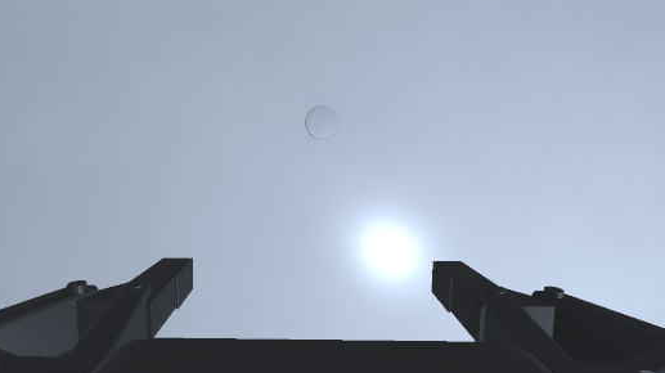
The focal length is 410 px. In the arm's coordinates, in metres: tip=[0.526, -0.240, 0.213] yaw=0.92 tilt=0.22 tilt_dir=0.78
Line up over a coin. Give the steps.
Coin: pixel (322, 122)
Going straight down, the gripper lands at: (261, 195)
Gap right in the picture ~ 0.043 m
Gap up in the picture ~ 0.052 m
Picture right, in the arm's axes = (cos(yaw), sin(yaw)) = (cos(0.92), sin(0.92)) = (0.606, 0.796)
Picture up, in the arm's axes = (-sin(yaw), cos(yaw)) = (-0.796, 0.606)
Move = gap right * picture right + gap up * picture up = 0.043 * (0.606, 0.796) + 0.052 * (-0.796, 0.606) = (-0.015, 0.066) m
Goal = tip + move = (0.526, -0.240) + (-0.015, 0.066) = (0.511, -0.174) m
Distance to move = sqrt((-0.015)**2 + 0.066**2) = 0.068 m
Lined up before moving (within 0.02 m)? 0.068 >= 0.02, so no
